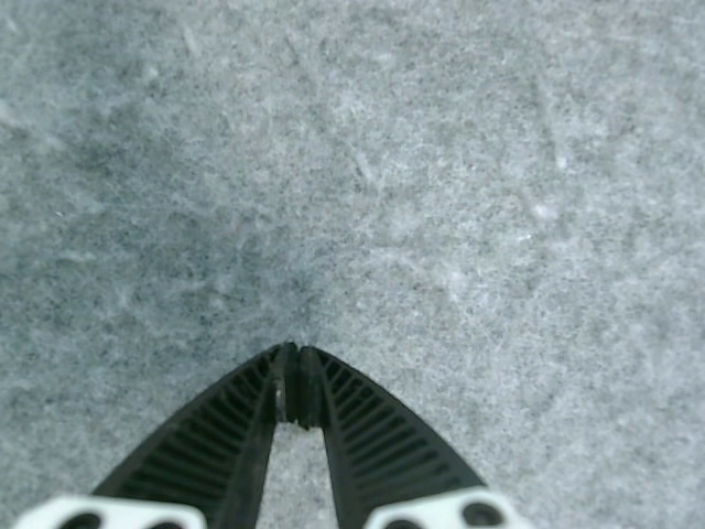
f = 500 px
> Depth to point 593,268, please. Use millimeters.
Roughly 138 mm.
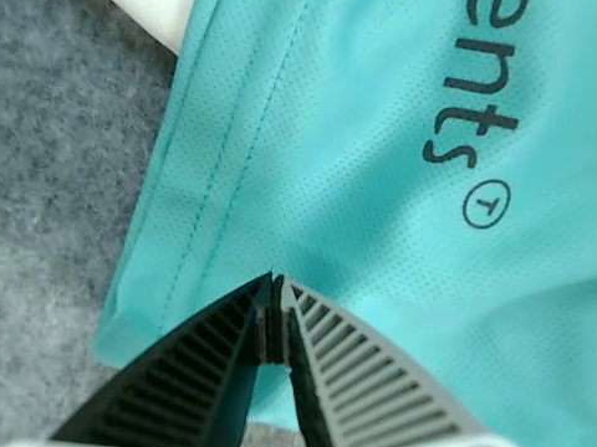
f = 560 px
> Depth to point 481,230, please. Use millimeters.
Roughly 129 mm.
